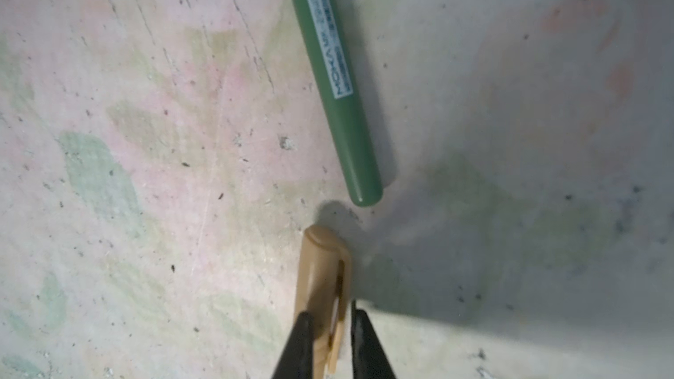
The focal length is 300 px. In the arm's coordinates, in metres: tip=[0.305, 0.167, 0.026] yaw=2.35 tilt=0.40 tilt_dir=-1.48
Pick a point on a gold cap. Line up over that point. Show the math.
Gold cap: pixel (322, 268)
Where the gripper would land: (331, 314)
Offset right in the image ≈ -0.002 m
Offset up in the image ≈ 0.015 m
Image right, in the arm's axes = (cos(yaw), sin(yaw)) = (cos(2.35), sin(2.35)) = (-0.703, 0.711)
Image up, in the arm's axes = (-sin(yaw), cos(yaw)) = (-0.711, -0.703)
Move = offset right × image right + offset up × image up = -0.002 × (-0.703, 0.711) + 0.015 × (-0.711, -0.703) = (-0.009, -0.012) m
Target = tip + move = (0.305, 0.167) + (-0.009, -0.012) = (0.296, 0.155) m
Distance to move = √((-0.009)² + (-0.012)²) = 0.015 m
Already lined up (within 0.02 m)? 0.015 < 0.02, so yes
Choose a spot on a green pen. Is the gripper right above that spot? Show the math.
Green pen: pixel (324, 38)
Where the gripper would land: (331, 314)
Offset right in the image ≈ 0.000 m
Offset up in the image ≈ 0.080 m
Image right, in the arm's axes = (cos(yaw), sin(yaw)) = (cos(2.35), sin(2.35)) = (-0.703, 0.711)
Image up, in the arm's axes = (-sin(yaw), cos(yaw)) = (-0.711, -0.703)
Move = offset right × image right + offset up × image up = 0.000 × (-0.703, 0.711) + 0.080 × (-0.711, -0.703) = (-0.057, -0.056) m
Target = tip + move = (0.305, 0.167) + (-0.057, -0.056) = (0.248, 0.111) m
Distance to move = √((-0.057)² + (-0.056)²) = 0.080 m
Lined up (within 0.02 m)? 0.080 ≥ 0.02, so no
